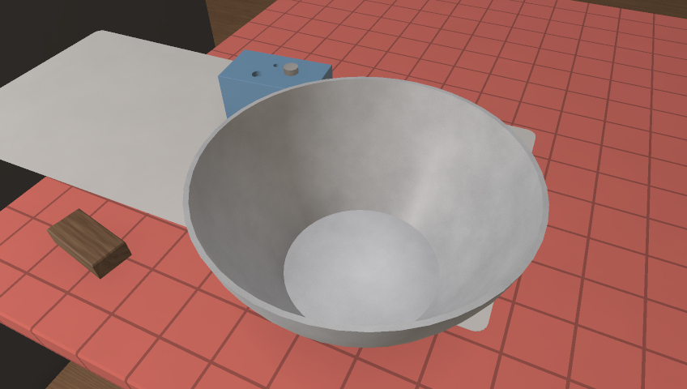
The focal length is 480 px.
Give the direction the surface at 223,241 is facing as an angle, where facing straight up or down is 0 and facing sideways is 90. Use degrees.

Approximately 66 deg

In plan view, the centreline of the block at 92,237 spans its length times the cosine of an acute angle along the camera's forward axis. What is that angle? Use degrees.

Approximately 53 deg

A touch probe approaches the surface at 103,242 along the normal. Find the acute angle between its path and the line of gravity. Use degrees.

Approximately 0 deg

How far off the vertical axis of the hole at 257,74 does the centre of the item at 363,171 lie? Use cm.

Approximately 24 cm

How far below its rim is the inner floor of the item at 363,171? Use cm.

Approximately 11 cm

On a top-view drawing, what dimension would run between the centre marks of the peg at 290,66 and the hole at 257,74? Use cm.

Approximately 4 cm

